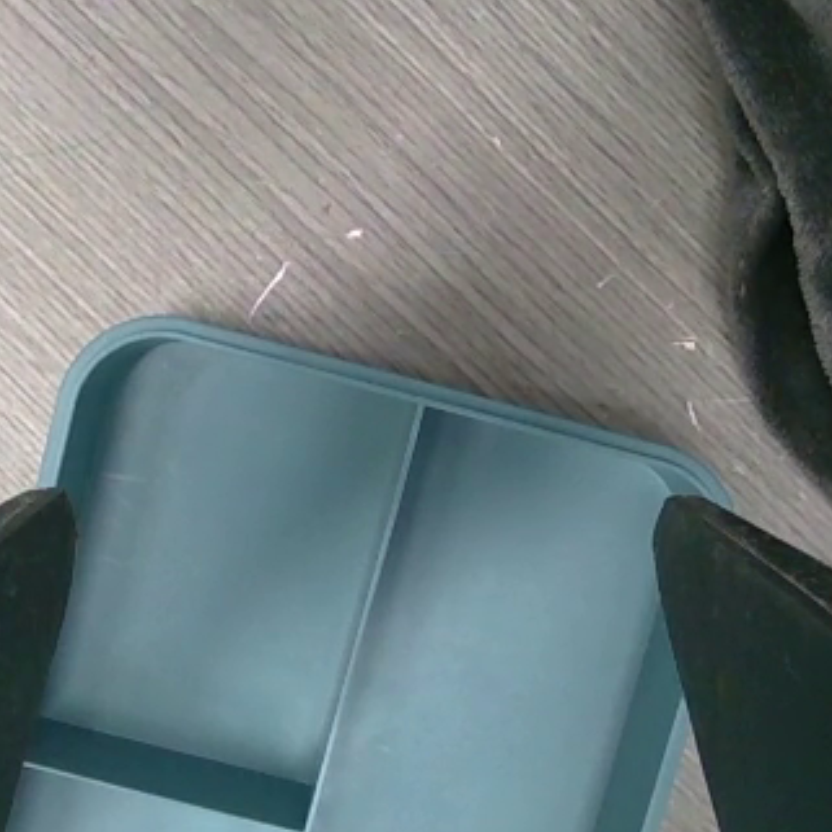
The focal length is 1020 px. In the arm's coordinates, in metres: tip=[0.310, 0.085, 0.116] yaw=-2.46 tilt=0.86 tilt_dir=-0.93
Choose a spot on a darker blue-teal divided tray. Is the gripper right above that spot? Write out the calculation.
Darker blue-teal divided tray: pixel (356, 747)
Where the gripper would land: (347, 460)
Offset right in the image ≈ 0.002 m
Offset up in the image ≈ -0.074 m
Image right, in the arm's axes = (cos(yaw), sin(yaw)) = (cos(-2.46), sin(-2.46)) = (-0.777, -0.630)
Image up, in the arm's axes = (-sin(yaw), cos(yaw)) = (0.630, -0.777)
Move = offset right * image right + offset up * image up = 0.002 * (-0.777, -0.630) + (-0.074) * (0.630, -0.777) = (-0.048, 0.056) m
New position = tip + move = (0.310, 0.085) + (-0.048, 0.056) = (0.262, 0.141) m
Distance to move = sqrt((-0.048)^2 + 0.056^2) = 0.074 m
Lined up (within 0.02 m)? 0.074 >= 0.02, so no
